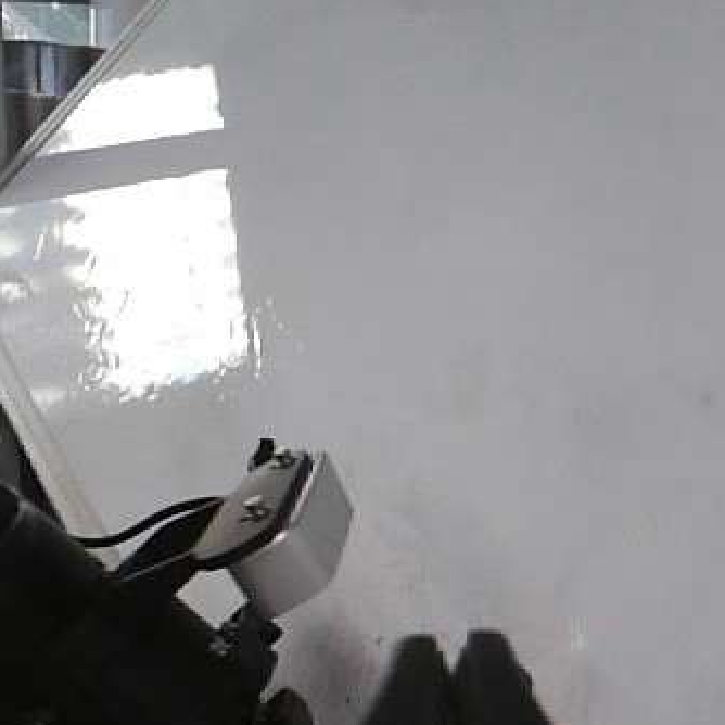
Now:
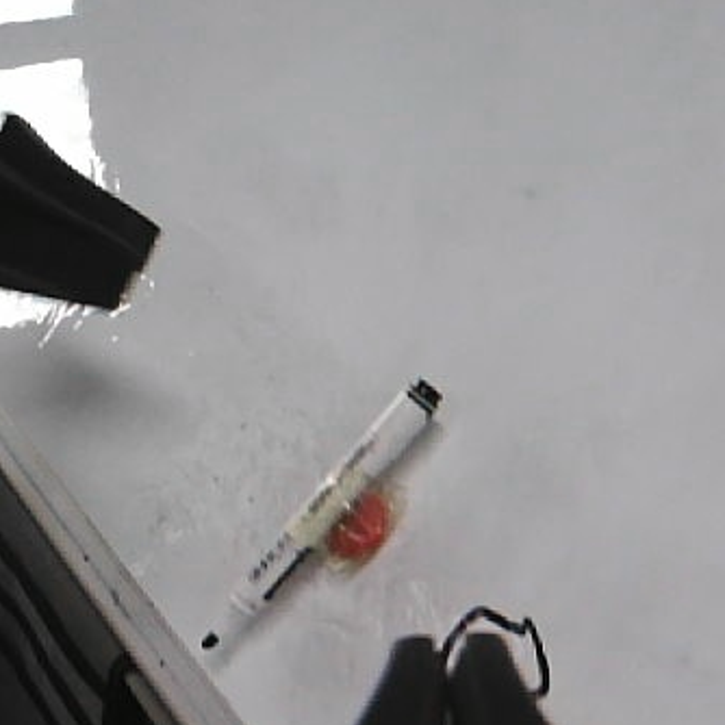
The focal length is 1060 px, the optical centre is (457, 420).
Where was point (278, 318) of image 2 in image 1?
[421, 515]
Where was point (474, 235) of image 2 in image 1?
[643, 444]
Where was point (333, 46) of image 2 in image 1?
[486, 204]
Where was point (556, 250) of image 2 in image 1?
out of view
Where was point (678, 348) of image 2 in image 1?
out of view
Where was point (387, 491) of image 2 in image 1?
out of view
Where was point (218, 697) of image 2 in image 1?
out of view
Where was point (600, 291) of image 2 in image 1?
out of view
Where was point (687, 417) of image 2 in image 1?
out of view
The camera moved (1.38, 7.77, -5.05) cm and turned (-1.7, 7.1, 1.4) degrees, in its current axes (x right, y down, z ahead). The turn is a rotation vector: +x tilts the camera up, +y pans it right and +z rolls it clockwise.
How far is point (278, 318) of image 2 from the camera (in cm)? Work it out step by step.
In image 1: (421, 515)
Lens distortion: small
Without the rotation = (421, 515) rotated by (1.7, -7.1, -1.4) degrees = (290, 487)
Parallax in y = 487 - 318 = 169 px
Pixels from centre = 487 - 420 = 67 px
Depth = (focal length * move down - pixels from centre * move ahead) / parallax = (1060 * 7.77 - 67 * (-5.05)) / 169 = (8236.2 - (-338.35)) / 169 = 8574.55 / 169 = 50.7 cm
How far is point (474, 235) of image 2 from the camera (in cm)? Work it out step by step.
In image 1: (643, 444)
Lens distortion: small
Without the rotation = (643, 444) rotated by (1.7, -7.1, -1.4) degrees = (510, 409)
Parallax in y = 409 - 235 = 174 px
Pixels from centre = 409 - 420 = -11 px
Depth = (focal length * move down - pixels from centre * move ahead) / parallax = (1060 * 7.77 - (-11) * (-5.05)) / 174 = (8236.2 - 55.55) / 174 = 8180.65 / 174 = 47.0 cm
